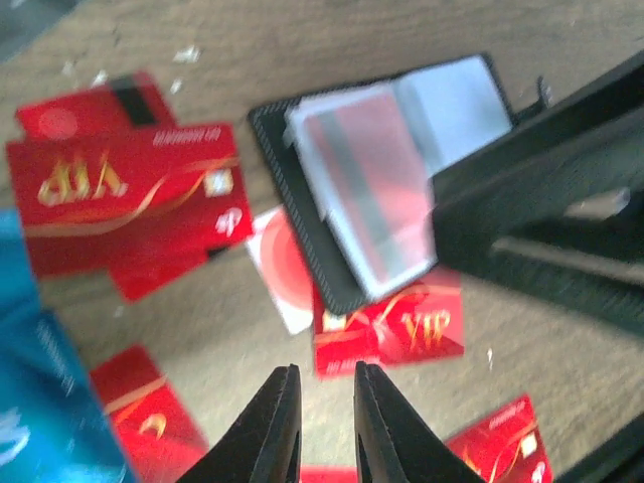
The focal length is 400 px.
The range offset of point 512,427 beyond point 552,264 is 13.5 centimetres.
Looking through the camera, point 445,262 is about 9.2 centimetres away.
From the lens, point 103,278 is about 15.4 centimetres away.
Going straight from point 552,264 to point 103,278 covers 15.3 centimetres.
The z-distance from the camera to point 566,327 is 24.2 centimetres.
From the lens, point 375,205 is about 18.9 centimetres away.
